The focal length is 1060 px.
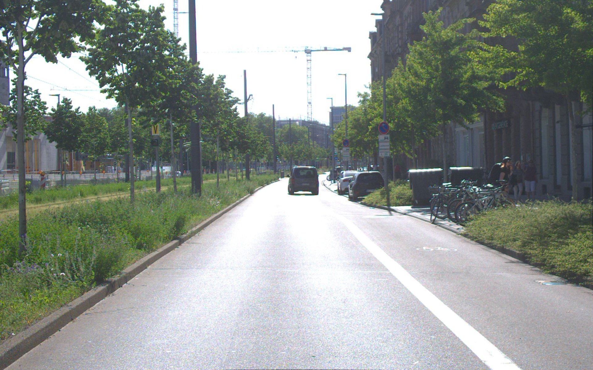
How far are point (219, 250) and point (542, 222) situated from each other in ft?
20.3

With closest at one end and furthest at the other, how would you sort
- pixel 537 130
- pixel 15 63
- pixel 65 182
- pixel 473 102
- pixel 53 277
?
pixel 53 277
pixel 15 63
pixel 473 102
pixel 537 130
pixel 65 182

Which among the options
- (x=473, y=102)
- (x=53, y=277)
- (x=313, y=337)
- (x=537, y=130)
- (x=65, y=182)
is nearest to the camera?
(x=313, y=337)

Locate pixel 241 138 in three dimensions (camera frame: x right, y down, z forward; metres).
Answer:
(-3.21, -2.56, 63.82)

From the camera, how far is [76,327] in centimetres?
1024

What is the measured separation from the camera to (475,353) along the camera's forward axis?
912 centimetres

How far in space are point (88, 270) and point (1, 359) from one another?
5369 millimetres

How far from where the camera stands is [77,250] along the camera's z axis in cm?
1381

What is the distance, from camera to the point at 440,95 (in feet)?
136

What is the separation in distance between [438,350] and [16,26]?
761 cm

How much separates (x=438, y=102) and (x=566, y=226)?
2317 cm

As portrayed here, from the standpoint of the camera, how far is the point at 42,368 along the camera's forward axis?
8171 millimetres

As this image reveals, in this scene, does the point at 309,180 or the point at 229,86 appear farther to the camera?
the point at 309,180

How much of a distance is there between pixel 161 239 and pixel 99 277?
19.1 ft

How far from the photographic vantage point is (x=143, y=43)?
24247 millimetres

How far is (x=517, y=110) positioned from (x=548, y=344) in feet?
139

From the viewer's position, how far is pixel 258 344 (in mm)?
9406

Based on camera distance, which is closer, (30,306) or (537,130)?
(30,306)

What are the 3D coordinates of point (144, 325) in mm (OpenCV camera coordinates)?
(-1489, 1426, 10517)

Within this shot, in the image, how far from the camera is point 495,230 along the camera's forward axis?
853 inches

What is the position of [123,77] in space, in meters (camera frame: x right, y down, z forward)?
(-3.90, -2.34, 24.12)

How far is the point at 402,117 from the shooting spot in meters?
53.5

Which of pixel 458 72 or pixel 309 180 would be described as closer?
pixel 458 72
